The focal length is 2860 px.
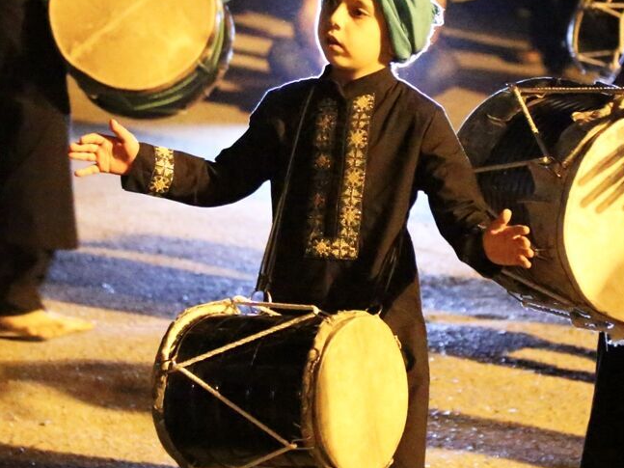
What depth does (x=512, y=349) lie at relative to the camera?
8.47 m

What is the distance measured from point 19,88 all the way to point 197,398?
3.30m

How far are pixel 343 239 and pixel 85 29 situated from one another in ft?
8.48

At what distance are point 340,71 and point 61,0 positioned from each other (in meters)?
2.47

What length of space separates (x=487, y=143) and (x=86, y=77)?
7.42 ft

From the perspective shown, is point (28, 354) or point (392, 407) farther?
point (28, 354)

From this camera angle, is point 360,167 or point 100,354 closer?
point 360,167

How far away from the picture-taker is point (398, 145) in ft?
17.0

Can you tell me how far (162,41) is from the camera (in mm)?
7630

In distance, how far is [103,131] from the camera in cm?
1311

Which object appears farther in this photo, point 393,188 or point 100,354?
point 100,354

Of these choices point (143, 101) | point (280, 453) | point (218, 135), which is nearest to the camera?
point (280, 453)

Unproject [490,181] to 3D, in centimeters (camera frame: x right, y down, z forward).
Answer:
(34, -10, 544)

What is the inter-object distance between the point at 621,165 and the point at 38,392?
108 inches

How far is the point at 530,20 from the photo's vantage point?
16.2 meters

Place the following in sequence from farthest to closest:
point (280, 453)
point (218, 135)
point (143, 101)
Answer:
point (218, 135), point (143, 101), point (280, 453)

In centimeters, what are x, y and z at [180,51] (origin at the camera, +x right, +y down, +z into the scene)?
(-35, -49, 762)

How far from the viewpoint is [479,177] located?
5.51 meters

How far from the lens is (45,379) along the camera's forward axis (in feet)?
25.1

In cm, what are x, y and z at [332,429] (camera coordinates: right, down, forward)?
(3, 32, 464)

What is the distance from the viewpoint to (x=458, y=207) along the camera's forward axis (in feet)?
16.8

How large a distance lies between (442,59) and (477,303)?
5.69 m

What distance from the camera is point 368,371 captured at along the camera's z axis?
4.78 metres
